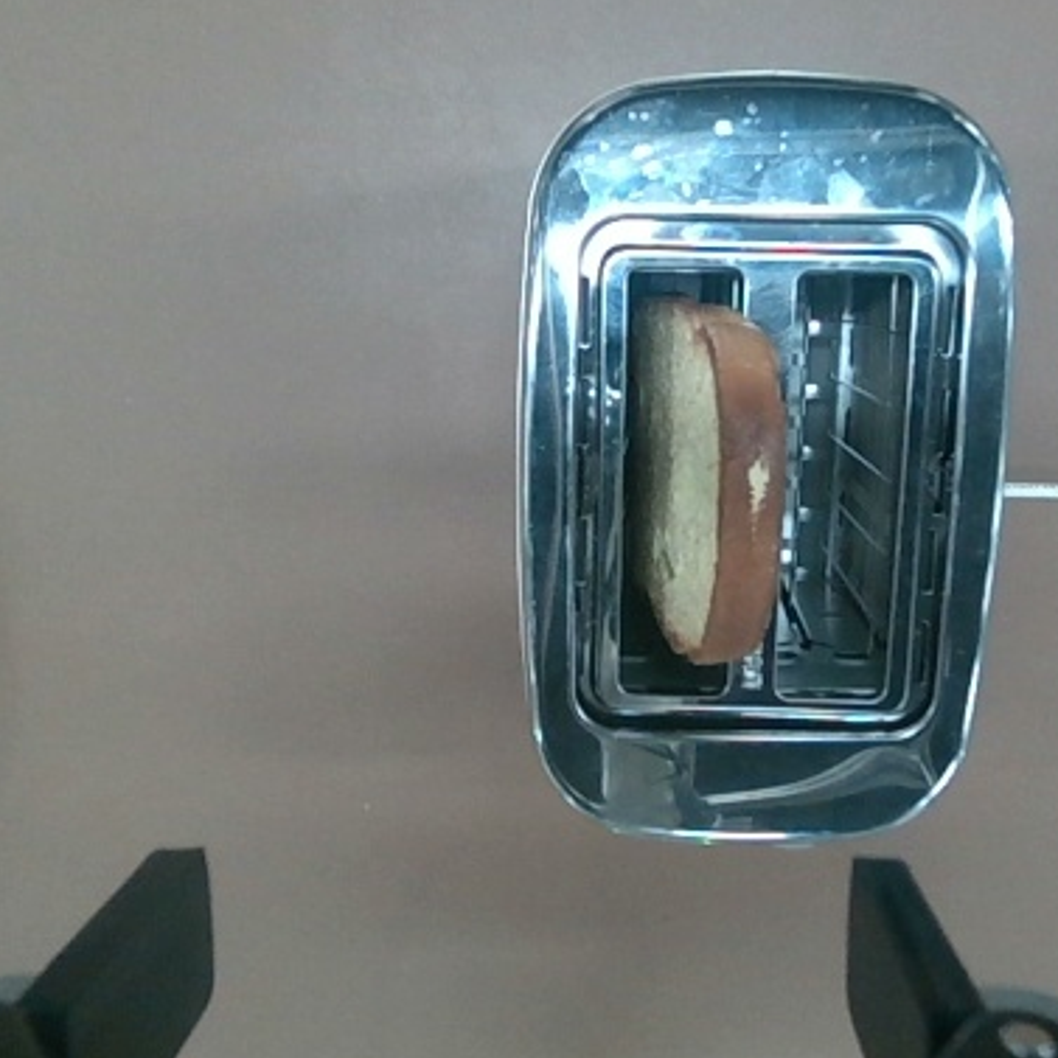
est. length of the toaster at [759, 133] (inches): 9.8
